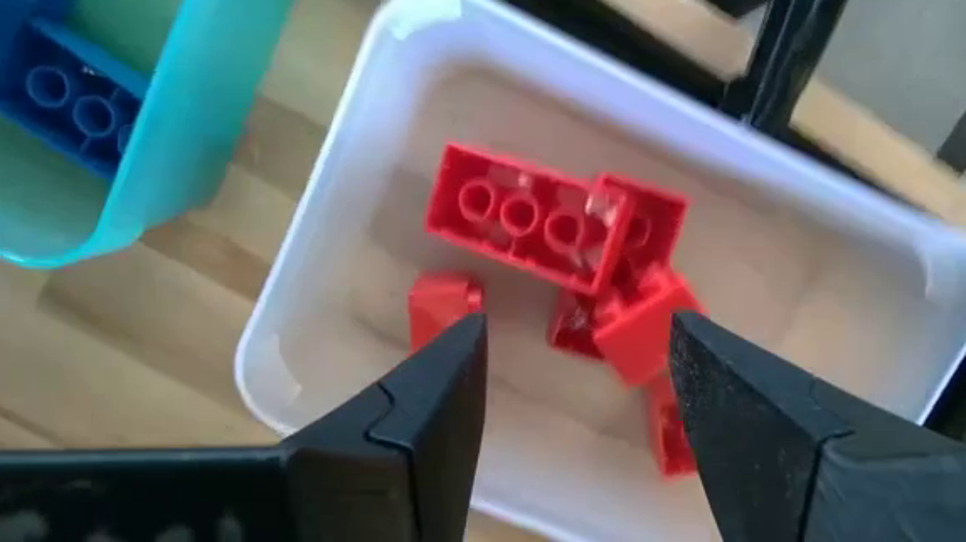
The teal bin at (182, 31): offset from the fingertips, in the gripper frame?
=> left by 9.8 cm; up by 5.7 cm; forward by 4.8 cm
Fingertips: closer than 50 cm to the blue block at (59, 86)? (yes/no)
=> yes
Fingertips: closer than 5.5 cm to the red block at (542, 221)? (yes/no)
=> no
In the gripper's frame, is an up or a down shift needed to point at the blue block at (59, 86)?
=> up
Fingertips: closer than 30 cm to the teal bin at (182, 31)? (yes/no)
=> yes
